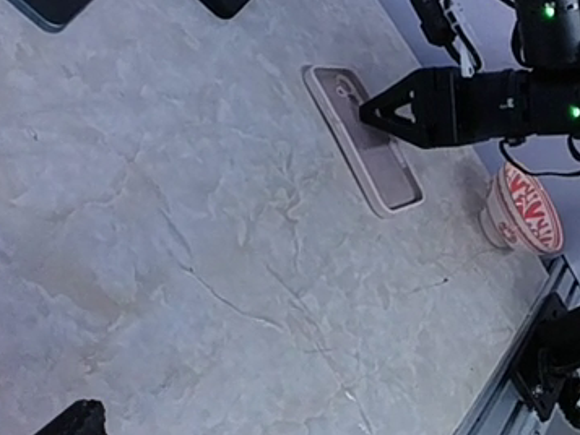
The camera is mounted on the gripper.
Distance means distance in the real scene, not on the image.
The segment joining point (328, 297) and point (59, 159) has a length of 198 millimeters.
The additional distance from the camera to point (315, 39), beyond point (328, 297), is 161 millimeters.
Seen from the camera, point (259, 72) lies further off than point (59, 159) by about 165 millimeters.
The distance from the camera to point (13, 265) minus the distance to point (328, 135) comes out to -232 millimeters.
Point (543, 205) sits 627 millimeters from the camera.
